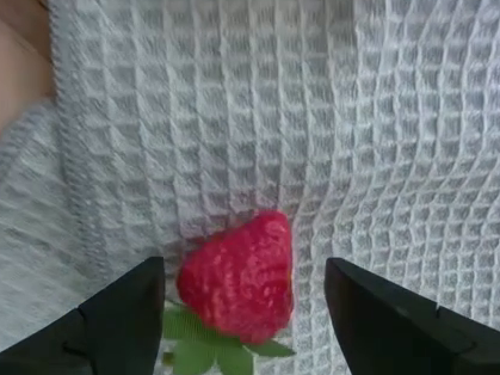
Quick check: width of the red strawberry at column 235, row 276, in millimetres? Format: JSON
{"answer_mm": 33}
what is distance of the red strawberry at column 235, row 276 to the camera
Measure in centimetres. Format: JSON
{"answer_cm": 11.3}
